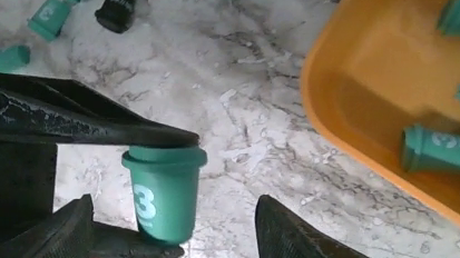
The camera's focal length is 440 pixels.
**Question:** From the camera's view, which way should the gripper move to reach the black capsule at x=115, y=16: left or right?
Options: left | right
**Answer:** left

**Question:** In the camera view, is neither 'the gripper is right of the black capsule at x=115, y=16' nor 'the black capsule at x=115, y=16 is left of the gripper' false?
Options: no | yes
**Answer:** yes

